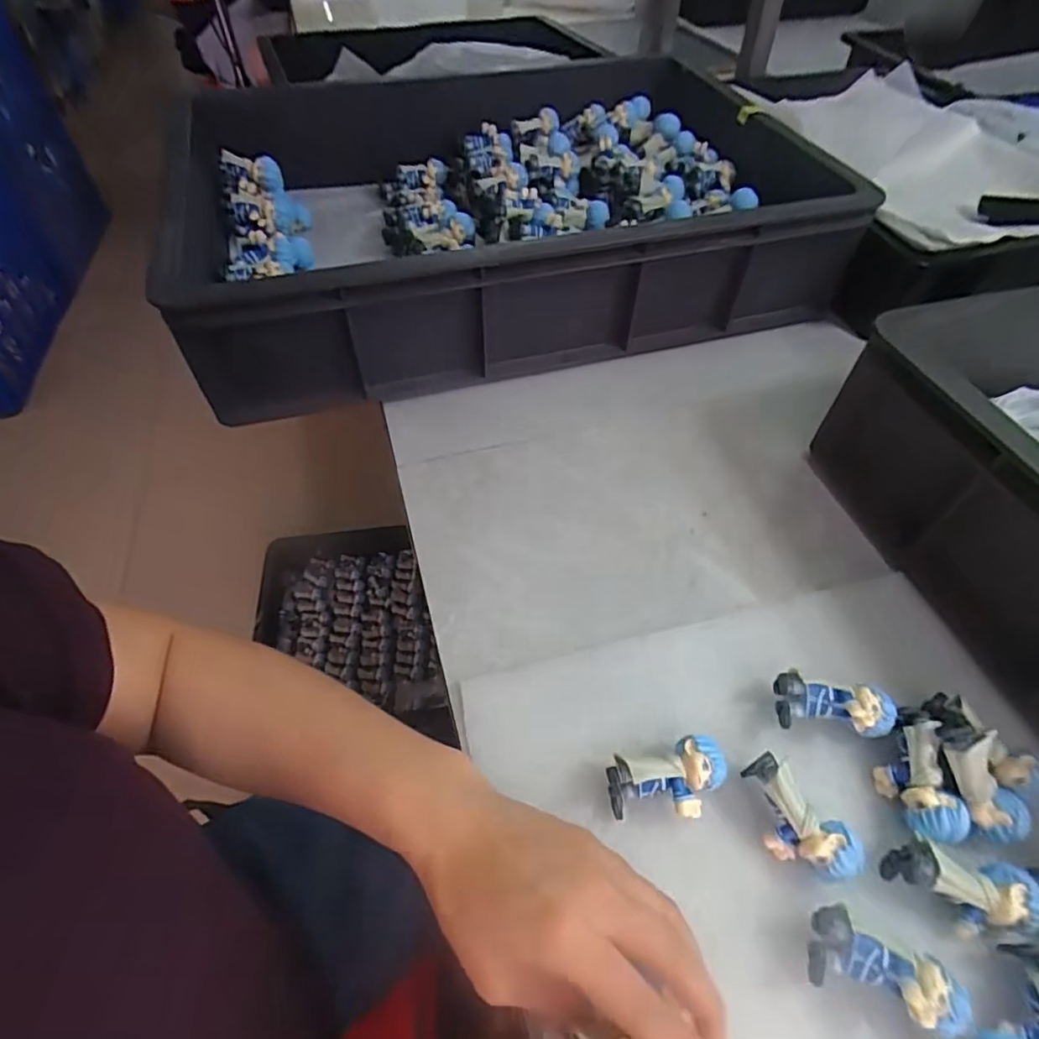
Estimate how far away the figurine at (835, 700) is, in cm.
32.5
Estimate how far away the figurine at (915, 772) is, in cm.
30.4
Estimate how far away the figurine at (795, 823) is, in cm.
28.9
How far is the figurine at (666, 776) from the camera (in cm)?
29.9
